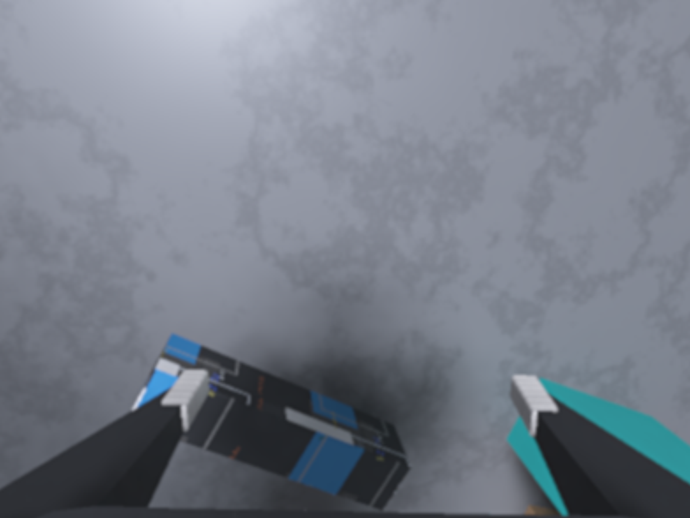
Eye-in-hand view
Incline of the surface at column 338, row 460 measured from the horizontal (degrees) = 0
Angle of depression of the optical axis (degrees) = 71
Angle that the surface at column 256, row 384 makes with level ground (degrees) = 90
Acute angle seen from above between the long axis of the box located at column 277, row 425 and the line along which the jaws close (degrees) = 30
